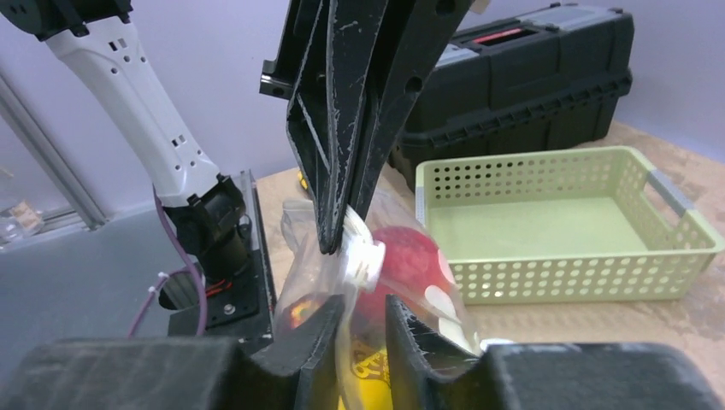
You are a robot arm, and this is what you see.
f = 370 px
I need the actual distance from pixel column 125, row 238 to pixel column 487, row 272, not the on-screen one.
Answer:
about 62.2 cm
I need the actual distance from pixel column 323, row 314 to pixel column 480, row 316, not the on-screen one.
Answer:
about 35.5 cm
I need the actual distance from pixel column 229, row 133 to pixel column 261, row 141, not the on-screen one.
Answer:
about 6.2 cm
How far away from the viewer does pixel column 125, row 238 sit?
Answer:
about 65.8 cm
Estimate the distance from the camera to pixel column 261, row 141.
Answer:
about 75.5 cm
From where this photo was taken, how far away is pixel column 323, row 314?
Answer:
about 11.1 cm
